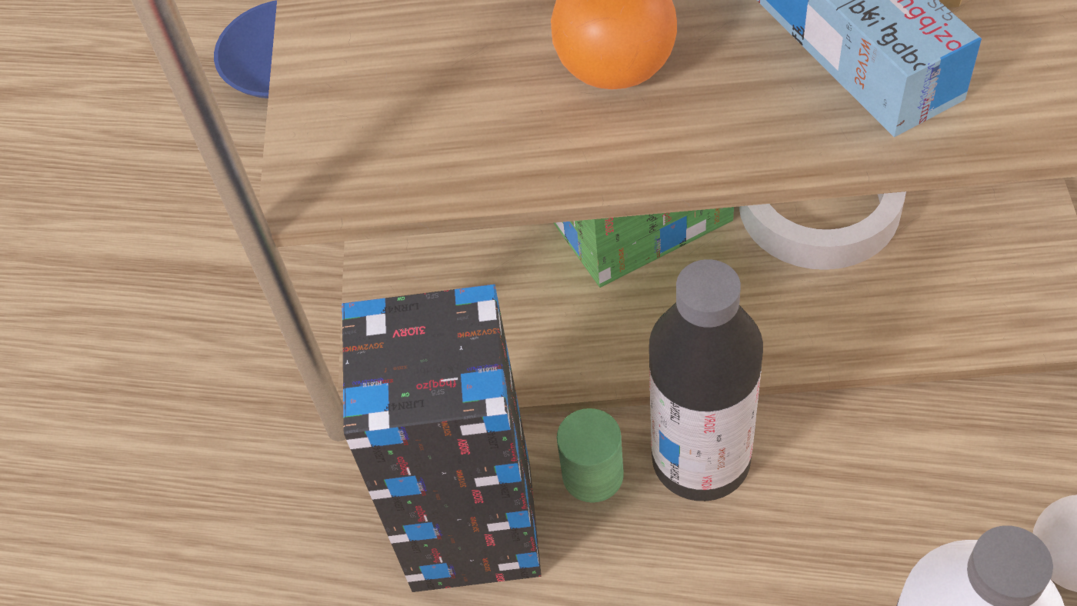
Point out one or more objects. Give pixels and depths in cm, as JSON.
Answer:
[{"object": "box", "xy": [441, 435], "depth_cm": 58.8}, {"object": "cylinder", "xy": [591, 454], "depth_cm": 71.8}]

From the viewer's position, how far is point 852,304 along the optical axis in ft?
2.63

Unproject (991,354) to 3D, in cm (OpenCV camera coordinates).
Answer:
(26.5, 3.0, 77.5)

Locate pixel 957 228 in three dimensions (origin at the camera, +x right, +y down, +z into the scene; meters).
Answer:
(0.261, -0.046, 0.827)

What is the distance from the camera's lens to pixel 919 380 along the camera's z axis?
77.7cm

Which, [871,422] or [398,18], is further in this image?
[871,422]

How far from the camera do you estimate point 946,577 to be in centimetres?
54.9

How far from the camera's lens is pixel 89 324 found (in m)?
0.85

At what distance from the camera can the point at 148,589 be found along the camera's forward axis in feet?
2.45

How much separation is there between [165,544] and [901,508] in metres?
0.42

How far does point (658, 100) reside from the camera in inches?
25.99

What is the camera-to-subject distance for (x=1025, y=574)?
0.51m

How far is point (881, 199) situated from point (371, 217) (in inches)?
14.15

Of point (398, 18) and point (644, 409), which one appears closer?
point (398, 18)

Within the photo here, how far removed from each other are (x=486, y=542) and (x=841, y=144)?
0.27 meters

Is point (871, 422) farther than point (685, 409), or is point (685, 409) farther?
point (871, 422)

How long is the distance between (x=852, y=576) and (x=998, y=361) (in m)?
0.16

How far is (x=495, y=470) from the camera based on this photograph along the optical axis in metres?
0.62
